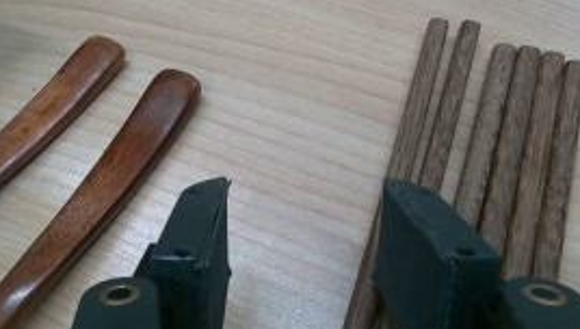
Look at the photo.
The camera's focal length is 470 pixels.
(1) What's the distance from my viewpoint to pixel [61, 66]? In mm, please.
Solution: 161 mm
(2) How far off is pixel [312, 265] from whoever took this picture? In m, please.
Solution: 0.12 m
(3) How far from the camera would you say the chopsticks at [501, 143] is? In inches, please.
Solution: 5 in
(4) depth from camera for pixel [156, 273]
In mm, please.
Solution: 70 mm
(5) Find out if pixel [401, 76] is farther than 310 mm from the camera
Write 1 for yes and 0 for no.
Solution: 0
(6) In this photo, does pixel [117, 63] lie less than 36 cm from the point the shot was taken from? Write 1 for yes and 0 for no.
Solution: 1
